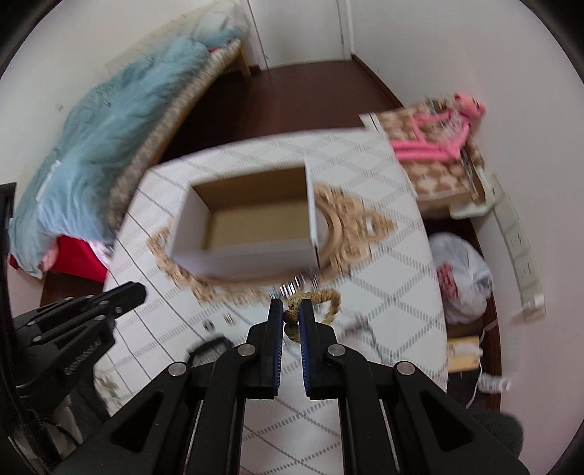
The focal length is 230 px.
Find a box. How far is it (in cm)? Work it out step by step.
Pixel: (242, 226)
Endpoints: (234, 176), (248, 278)
Size in the image = √((248 − 234)² + (278 − 176)²) = 103 px
True size ≈ 14.5 cm
Distance = focal length × true size / size in the image = 230 × 14.5 / 103 = 32.4 cm
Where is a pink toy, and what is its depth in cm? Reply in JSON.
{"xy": [459, 119], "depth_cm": 47.7}
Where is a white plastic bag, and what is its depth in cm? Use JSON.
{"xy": [465, 279], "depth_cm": 47.0}
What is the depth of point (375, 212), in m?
0.306
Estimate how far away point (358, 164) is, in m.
0.352
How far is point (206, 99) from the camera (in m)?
1.632
